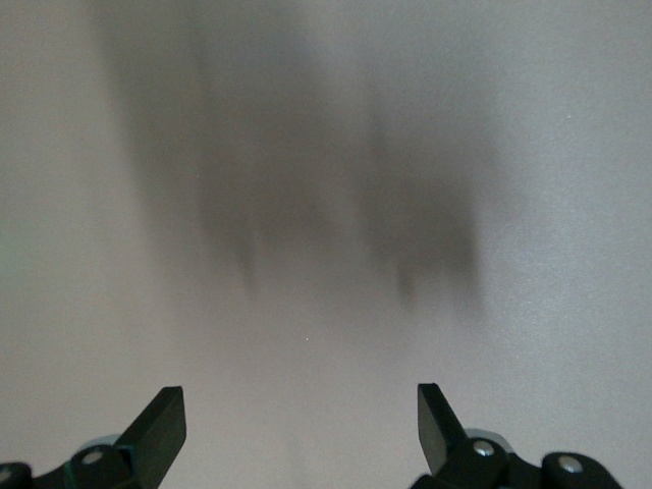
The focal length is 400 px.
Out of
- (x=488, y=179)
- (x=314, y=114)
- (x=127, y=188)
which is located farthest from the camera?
(x=127, y=188)

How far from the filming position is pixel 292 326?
0.238 m

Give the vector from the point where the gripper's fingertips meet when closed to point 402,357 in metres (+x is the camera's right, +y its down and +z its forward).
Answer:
(0.053, 0.003, 0.058)

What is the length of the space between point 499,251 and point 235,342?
0.166 meters

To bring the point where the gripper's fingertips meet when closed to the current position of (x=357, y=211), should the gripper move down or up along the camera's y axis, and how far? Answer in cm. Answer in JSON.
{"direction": "up", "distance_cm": 7.9}

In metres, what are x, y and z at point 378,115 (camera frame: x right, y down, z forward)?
(0.026, -0.069, 0.207)

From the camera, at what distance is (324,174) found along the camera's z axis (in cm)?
22.0

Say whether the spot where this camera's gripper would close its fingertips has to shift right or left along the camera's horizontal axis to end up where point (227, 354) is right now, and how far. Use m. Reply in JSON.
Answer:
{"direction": "left", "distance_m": 0.055}

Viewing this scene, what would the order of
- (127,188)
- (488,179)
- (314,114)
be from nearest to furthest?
(488,179) < (314,114) < (127,188)

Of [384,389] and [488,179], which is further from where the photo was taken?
[384,389]

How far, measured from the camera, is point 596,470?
0.093 meters

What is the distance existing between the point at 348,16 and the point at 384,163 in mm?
78

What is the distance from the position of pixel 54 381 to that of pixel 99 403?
1.72 inches

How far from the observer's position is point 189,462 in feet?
0.920

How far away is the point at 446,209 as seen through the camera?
20.4cm

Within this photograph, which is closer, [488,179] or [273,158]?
[488,179]

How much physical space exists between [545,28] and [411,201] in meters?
0.099

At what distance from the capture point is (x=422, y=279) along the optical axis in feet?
0.699

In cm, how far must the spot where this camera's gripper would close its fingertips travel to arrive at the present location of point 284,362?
8.3

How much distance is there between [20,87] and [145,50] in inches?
3.89

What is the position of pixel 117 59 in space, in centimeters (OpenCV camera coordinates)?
(-13.3, -11.8, 24.7)

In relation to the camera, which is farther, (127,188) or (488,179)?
(127,188)

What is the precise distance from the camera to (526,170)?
0.624 ft

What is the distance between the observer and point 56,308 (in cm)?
29.1

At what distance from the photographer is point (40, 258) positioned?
28.6cm

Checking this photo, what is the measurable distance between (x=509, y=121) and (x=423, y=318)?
0.358 ft

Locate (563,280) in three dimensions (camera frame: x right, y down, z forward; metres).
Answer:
(0.116, 0.017, 0.192)
